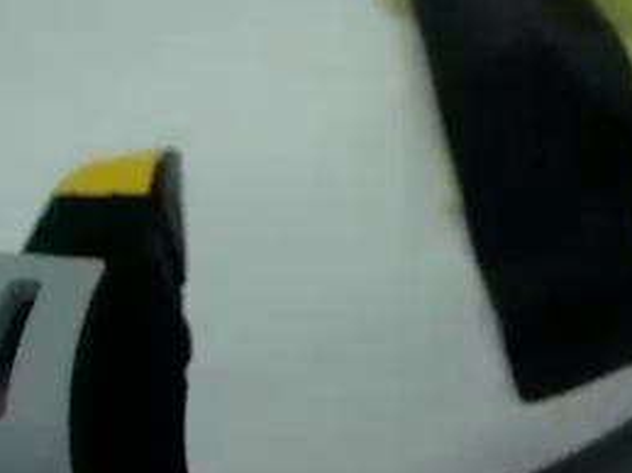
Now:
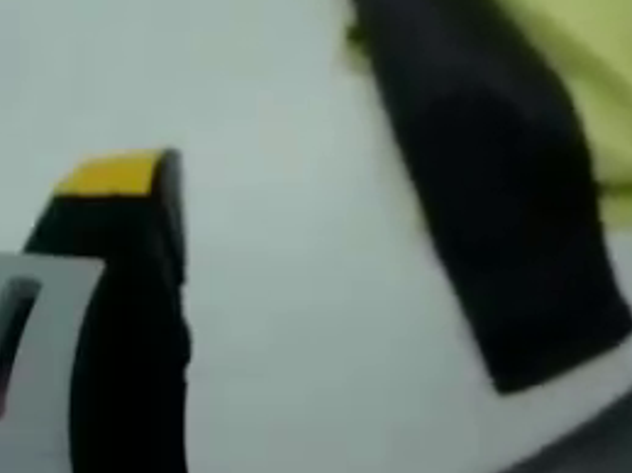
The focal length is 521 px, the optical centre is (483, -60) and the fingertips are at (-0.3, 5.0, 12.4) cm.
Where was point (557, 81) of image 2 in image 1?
[619, 46]
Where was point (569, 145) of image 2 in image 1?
[629, 121]
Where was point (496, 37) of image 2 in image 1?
out of view
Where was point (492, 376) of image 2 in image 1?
[516, 379]
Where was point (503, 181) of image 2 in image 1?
[554, 158]
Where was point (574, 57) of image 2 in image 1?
out of view
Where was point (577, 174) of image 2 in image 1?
out of view
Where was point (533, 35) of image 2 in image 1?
out of view
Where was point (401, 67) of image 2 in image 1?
[447, 12]
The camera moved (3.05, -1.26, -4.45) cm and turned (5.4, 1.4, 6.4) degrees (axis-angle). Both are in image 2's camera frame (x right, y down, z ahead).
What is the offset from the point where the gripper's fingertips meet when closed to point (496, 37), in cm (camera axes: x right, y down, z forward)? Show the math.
Match in image 1: out of view, so can't triangulate
Estimated depth ≈ 33.2 cm
Right of the camera = (x − centre x) × depth / focal length = (496 − 483) × 33.2 / 521 = 0.8 cm
Down from the camera = (y − centre y) × depth / focal length = (37 − (-60)) × 33.2 / 521 = 6.2 cm
From the fingertips = (right, down, depth) − fingertips = (0.8, 6.2, 33.2) − (-0.3, 5.0, 12.4) = (1.1, 1.2, 20.8) cm
Between the fingers? no
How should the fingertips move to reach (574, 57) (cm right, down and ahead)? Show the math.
Match in image 1: out of view, so can't triangulate
Estimated depth ≈ 33.2 cm
Right of the camera ≈ 6.0 cm
Down from the camera ≈ 7.7 cm
From the fingertips = (right, down, depth) − fingertips = (6.0, 7.7, 33.2) − (-0.3, 5.0, 12.4) = (6.3, 2.7, 20.8) cm
Between the fingers? no
